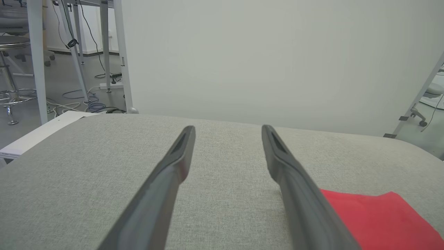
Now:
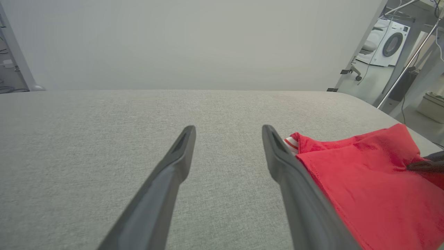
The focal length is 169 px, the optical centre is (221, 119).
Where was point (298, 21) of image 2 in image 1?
[354, 70]
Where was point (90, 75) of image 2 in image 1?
[170, 104]
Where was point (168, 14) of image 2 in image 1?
[238, 63]
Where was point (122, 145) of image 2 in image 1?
[213, 163]
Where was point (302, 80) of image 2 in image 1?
[356, 122]
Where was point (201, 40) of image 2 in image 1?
[262, 83]
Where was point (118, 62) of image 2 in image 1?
[193, 96]
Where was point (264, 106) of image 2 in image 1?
[320, 146]
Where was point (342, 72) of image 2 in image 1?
[401, 118]
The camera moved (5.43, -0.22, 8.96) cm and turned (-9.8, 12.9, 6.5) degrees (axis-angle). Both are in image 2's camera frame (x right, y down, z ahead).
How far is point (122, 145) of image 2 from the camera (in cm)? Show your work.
Match in image 1: (213, 163)
Lens distortion: small
Without the rotation = (213, 163) rotated by (9.8, -12.9, -6.5) degrees = (178, 137)
Shift in x = 178 - 122 = 56 px
Pixels from centre = 178 - 221 = -43 px
Depth = (focal length * move right - pixels from centre * move ahead) / shift = (169 * 5.43 - (-43) * 8.96) / 56 = (917.67 - (-385.28)) / 56 = 1302.95 / 56 = 23.3 cm
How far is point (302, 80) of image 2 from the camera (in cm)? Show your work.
Match in image 1: (356, 122)
Lens distortion: small
Without the rotation = (356, 122) rotated by (9.8, -12.9, -6.5) degrees = (302, 83)
Shift in y = 83 - 80 = 3 px, too small to triangulate
Depth by eye: about 73.4 cm
